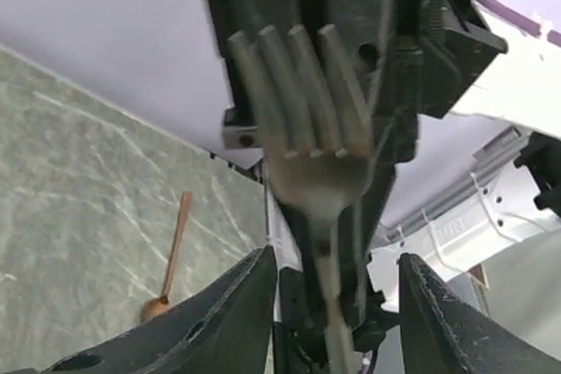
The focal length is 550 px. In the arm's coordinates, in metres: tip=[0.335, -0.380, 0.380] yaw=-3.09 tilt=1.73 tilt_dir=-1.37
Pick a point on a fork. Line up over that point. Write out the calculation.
Fork: at (313, 137)
Going straight down, the gripper lands: below the picture
Error right in the picture ≈ -0.019 m
Error up in the picture ≈ 0.030 m
Picture right, in the arm's axes = (cos(yaw), sin(yaw)) = (cos(-3.09), sin(-3.09)) = (-0.999, -0.052)
Picture up, in the arm's axes = (-sin(yaw), cos(yaw)) = (0.052, -0.999)
Move = error right × picture right + error up × picture up = -0.019 × (-0.999, -0.052) + 0.030 × (0.052, -0.999) = (0.021, -0.029) m
New position = tip + move = (0.335, -0.380) + (0.021, -0.029) = (0.356, -0.409) m
Distance to move = √(0.021² + (-0.029)²) = 0.036 m
Lined up before the move (within 0.02 m)? 0.036 ≥ 0.02, so no
